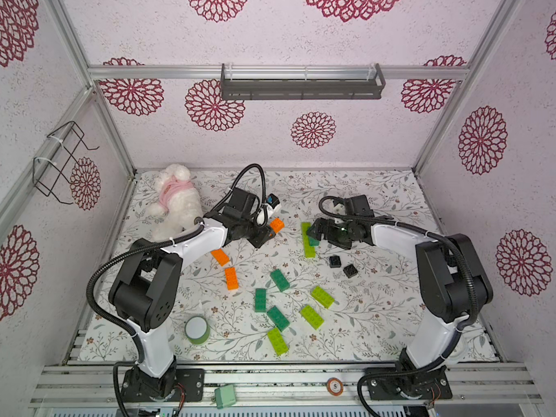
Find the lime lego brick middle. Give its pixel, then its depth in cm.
(320, 295), 89.1 cm
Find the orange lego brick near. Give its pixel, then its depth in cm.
(232, 283), 91.5 cm
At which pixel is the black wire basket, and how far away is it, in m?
(45, 173), 0.736 m
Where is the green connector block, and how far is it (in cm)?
(226, 392), 73.2 cm
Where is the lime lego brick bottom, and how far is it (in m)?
(277, 341), 0.808 m
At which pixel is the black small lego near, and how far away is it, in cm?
(350, 271), 94.1 cm
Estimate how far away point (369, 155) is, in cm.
123.7
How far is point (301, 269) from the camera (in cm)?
96.0
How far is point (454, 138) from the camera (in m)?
1.062
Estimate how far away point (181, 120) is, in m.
1.099
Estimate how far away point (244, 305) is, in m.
0.886
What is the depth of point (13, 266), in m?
0.689
